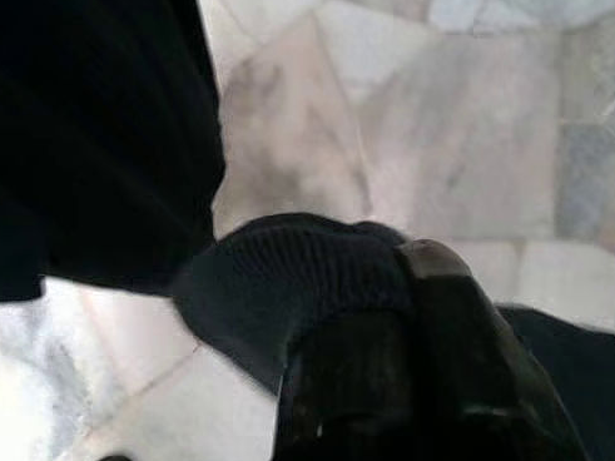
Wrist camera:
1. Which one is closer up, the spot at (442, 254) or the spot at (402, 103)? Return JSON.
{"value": "spot at (442, 254)"}
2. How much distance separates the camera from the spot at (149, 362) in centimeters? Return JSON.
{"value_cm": 67.6}
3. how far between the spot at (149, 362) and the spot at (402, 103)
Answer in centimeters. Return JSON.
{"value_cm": 51.6}
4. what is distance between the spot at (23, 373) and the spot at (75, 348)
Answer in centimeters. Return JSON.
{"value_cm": 7.9}
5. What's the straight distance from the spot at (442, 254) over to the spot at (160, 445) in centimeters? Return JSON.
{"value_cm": 66.6}
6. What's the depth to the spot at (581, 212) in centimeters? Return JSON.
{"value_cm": 69.4}
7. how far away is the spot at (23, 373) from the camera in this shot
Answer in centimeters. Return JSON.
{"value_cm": 68.7}
